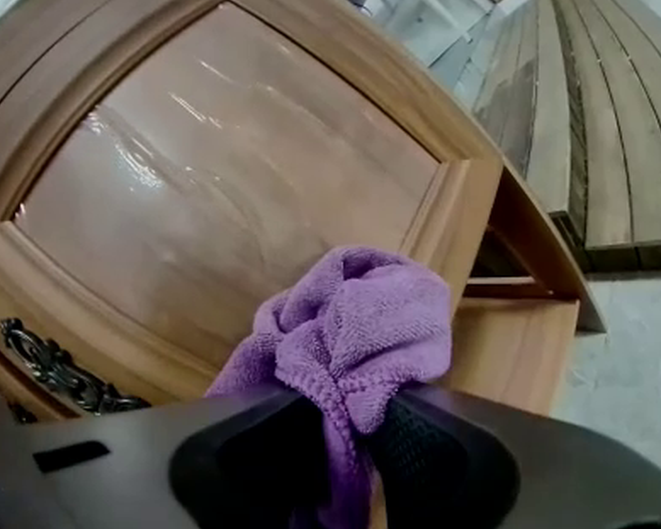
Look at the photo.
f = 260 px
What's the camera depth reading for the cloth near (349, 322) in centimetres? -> 9.2 cm.
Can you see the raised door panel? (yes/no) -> Yes.
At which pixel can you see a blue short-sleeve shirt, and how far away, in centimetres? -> Not in this picture.
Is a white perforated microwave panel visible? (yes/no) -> No.
